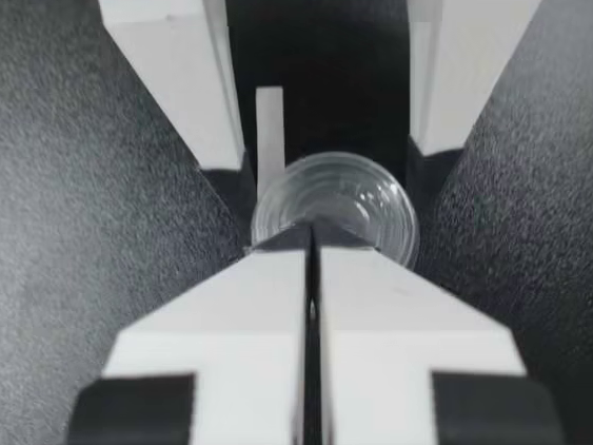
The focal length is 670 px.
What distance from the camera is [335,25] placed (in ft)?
0.74

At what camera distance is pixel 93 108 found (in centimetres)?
22.4

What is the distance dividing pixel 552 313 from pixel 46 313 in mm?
155

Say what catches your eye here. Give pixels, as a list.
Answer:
- cup (337, 207)

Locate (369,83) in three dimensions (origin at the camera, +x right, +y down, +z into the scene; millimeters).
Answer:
(24, -46, 221)

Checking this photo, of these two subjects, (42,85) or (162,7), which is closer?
(162,7)

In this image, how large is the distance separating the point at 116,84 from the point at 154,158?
0.098 ft

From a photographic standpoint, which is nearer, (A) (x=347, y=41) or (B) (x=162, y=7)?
(B) (x=162, y=7)

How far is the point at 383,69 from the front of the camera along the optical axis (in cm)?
22.2

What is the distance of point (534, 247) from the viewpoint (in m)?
0.21

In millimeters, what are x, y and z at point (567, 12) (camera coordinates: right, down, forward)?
(92, -71, 227)

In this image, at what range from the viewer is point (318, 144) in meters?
0.22

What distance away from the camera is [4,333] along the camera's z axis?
0.21 meters

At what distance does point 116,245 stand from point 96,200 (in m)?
0.02

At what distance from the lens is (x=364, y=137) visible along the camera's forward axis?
0.710ft

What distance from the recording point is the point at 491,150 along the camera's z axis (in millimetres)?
216

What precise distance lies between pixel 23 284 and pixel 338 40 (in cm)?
12.9
